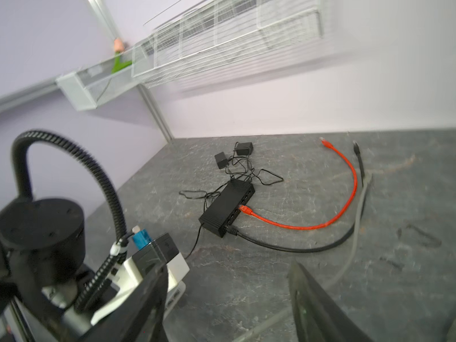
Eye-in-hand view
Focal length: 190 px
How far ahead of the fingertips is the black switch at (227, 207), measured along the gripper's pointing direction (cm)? 29.3
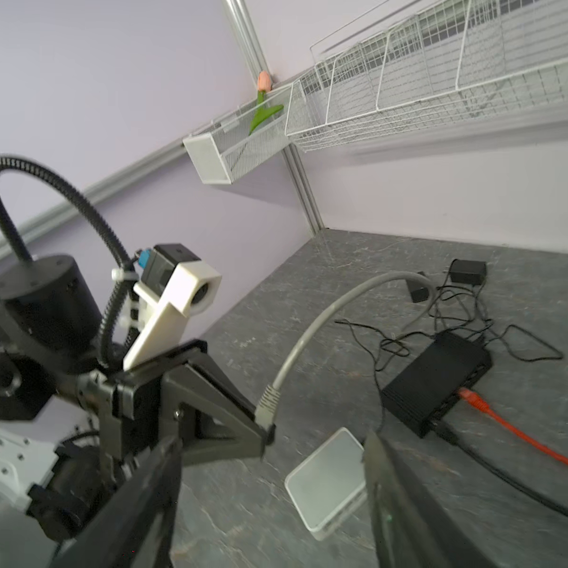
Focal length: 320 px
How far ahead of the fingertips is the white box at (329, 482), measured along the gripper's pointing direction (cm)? 17.3
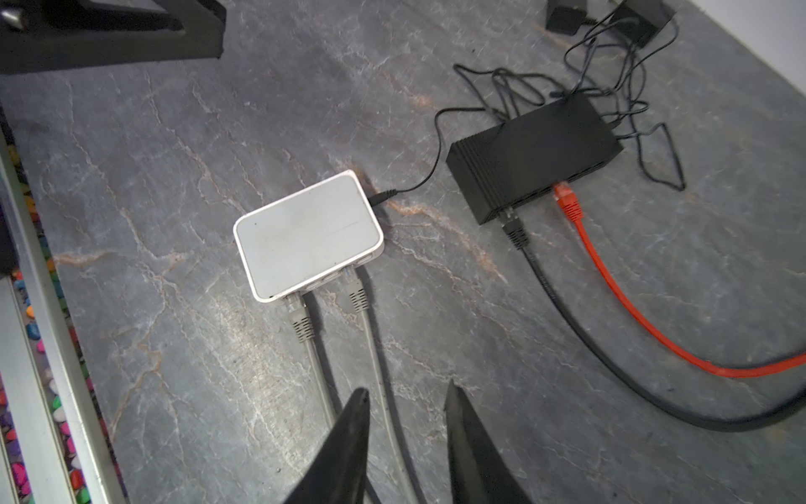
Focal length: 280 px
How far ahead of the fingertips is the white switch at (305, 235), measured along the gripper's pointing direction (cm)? 13.9
